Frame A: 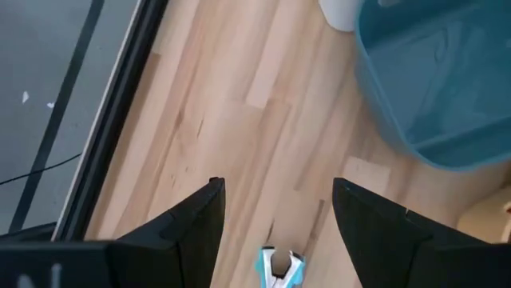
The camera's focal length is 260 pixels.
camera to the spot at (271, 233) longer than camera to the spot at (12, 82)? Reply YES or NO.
NO
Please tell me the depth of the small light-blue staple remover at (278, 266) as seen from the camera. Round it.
26 centimeters
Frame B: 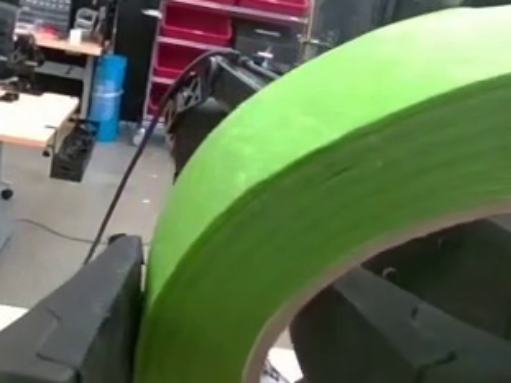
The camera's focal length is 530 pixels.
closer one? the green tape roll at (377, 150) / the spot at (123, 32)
the green tape roll at (377, 150)
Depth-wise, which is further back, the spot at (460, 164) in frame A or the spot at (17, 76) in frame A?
the spot at (17, 76) in frame A
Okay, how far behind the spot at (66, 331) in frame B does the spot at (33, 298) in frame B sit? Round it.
217 centimeters
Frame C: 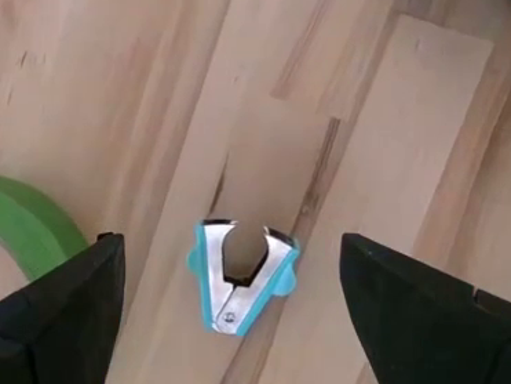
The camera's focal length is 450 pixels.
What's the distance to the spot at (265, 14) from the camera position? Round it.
20 centimeters
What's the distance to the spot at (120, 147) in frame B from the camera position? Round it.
448 centimeters
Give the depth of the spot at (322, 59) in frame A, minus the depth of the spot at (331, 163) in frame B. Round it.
20 centimeters
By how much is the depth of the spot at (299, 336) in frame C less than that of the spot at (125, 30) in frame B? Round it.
432 centimeters
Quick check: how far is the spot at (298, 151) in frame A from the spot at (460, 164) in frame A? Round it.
13 centimeters
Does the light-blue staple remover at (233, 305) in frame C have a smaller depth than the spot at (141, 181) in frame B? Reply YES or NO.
YES
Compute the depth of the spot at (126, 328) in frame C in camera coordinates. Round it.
22 centimeters
